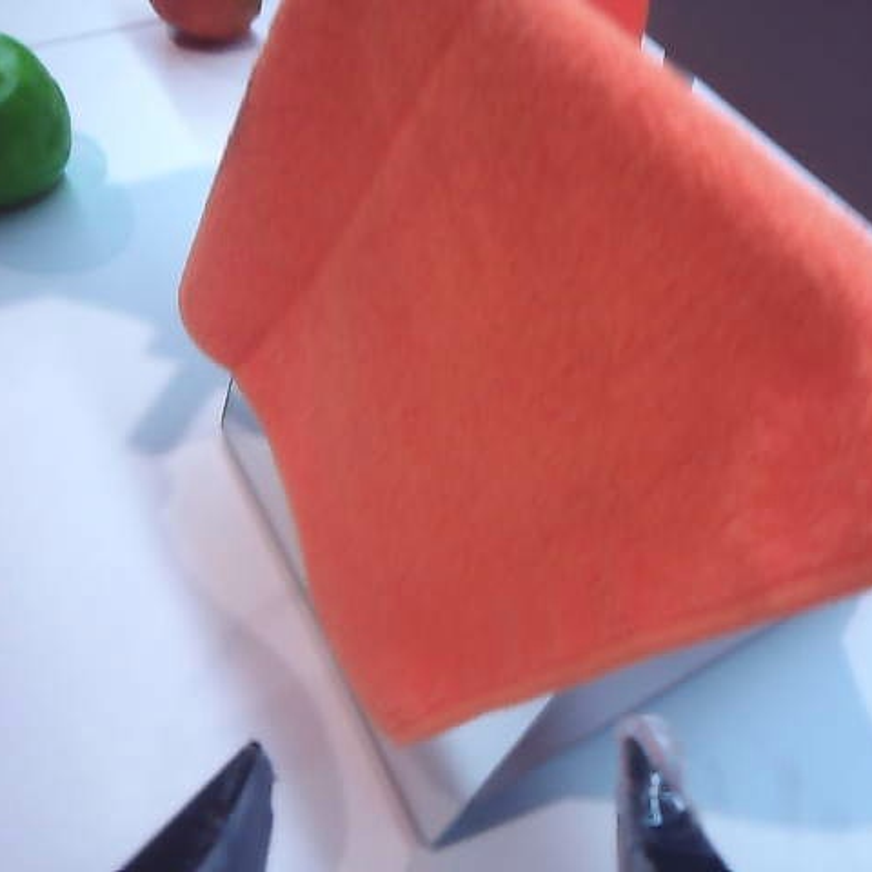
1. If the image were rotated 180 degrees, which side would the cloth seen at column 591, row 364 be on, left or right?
left
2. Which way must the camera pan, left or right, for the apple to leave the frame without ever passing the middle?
right
